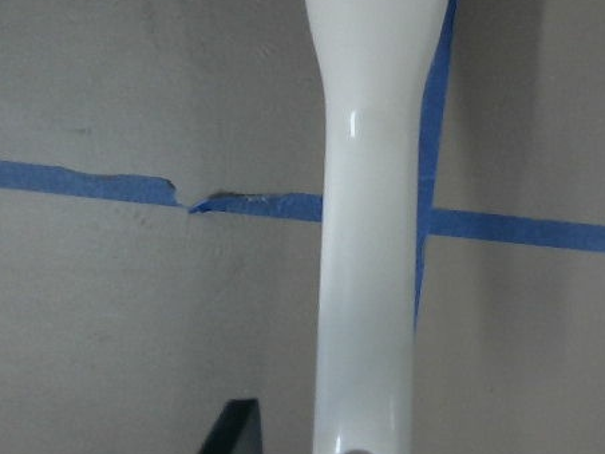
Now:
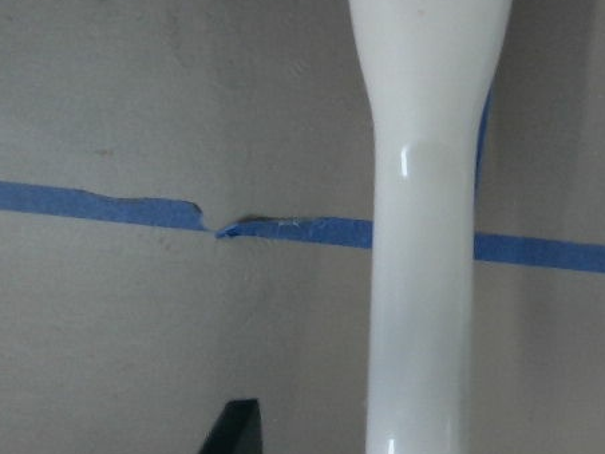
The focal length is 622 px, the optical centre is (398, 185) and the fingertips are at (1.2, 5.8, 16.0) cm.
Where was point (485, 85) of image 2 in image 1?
[428, 60]
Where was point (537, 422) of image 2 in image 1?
[498, 394]
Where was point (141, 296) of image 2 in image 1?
[117, 270]
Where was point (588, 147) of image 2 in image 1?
[541, 127]
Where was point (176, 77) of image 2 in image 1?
[150, 58]
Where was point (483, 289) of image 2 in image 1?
[443, 264]
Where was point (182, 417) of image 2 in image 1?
[158, 388]
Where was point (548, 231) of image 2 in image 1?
[505, 207]
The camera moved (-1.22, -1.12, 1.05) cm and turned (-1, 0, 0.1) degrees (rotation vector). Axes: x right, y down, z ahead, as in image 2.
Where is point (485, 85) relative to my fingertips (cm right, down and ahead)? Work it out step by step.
Match in image 1: (428, 60)
Lens distortion: small
With the camera's turn undone = (428, 60) rotated by (1, 0, -0.1) degrees = (428, 49)
Parallax in x = 428 − 485 = -57 px
Pixels from centre = 428 − 398 = 30 px
Depth = (focal length × move right − pixels from centre × move ahead) / parallax = (622 × (-1.22) − 30 × 1.05) / (-57) = (-758.84 − 31.5) / (-57) = -790.34 / (-57) = 13.9 cm
Right of the camera = (x − centre x) × depth / focal length = (485 − 398) × 13.9 / 622 = 1.9 cm
Down from the camera = (y − centre y) × depth / focal length = (85 − 185) × 13.9 / 622 = -2.2 cm
Offset = (right, down, depth) − fingertips = (1.9, -2.2, 13.9) − (1.2, 5.8, 16.0) = (0.7, -8.0, -2.1) cm
Would the fingertips close on that exact spot? no
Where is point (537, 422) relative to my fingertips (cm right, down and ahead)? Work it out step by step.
Match in image 1: (498, 394)
Lens distortion: small
With the camera's turn undone = (498, 394) rotated by (1, 0, -0.1) degrees = (498, 382)
Parallax in y = 382 − 422 = -40 px
Pixels from centre = 382 − 185 = 197 px
Depth = (focal length × move down − pixels from centre × move ahead) / parallax = (622 × (-1.12) − 197 × 1.05) / (-40) = (-696.64 − 206.85) / (-40) = -903.49 / (-40) = 22.6 cm
Right of the camera = (x − centre x) × depth / focal length = (537 − 398) × 22.6 / 622 = 5.1 cm
Down from the camera = (y − centre y) × depth / focal length = (422 − 185) × 22.6 / 622 = 8.6 cm
Offset = (right, down, depth) − fingertips = (5.1, 8.6, 22.6) − (1.2, 5.8, 16.0) = (3.9, 2.8, 6.6) cm
Would the fingertips close on that exact spot? no
